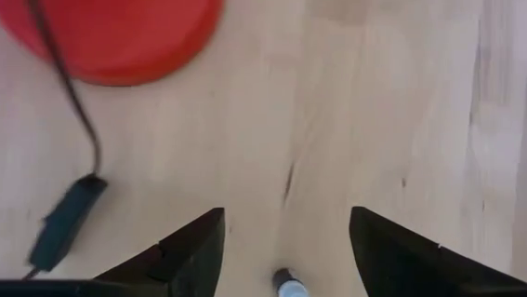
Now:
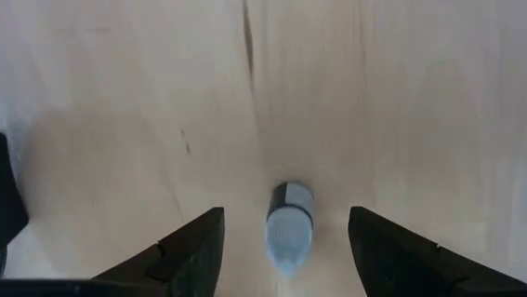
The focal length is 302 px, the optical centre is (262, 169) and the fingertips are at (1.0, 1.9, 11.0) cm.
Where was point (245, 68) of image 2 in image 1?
[282, 196]
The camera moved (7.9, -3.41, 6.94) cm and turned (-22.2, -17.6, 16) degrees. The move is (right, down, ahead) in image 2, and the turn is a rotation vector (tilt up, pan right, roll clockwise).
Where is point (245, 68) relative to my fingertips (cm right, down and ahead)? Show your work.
Match in image 1: (282, 196)
Lens distortion: small
Corrected for the turn = (282, 196) rotated by (22.2, 17.6, -16) degrees = (374, 52)
Disparity in x = 374 - 245 = 129 px
Pixels from centre = 374 - 262 = 112 px
Depth = (focal length × move right - pixels from centre × move ahead) / disparity = (302 × 7.9 - 112 × 6.94) / 129 = (2385.8 - 777.28) / 129 = 1608.52 / 129 = 12.5 cm
Right of the camera = (x - centre x) × depth / focal length = (245 - 262) × 12.5 / 302 = -0.7 cm
Down from the camera = (y - centre y) × depth / focal length = (68 - 169) × 12.5 / 302 = -4.2 cm
Offset = (right, down, depth) - fingertips = (-0.7, -4.2, 12.5) - (1.0, 1.9, 11.0) = (-1.7, -6.1, 1.5) cm
Between the fingers? no
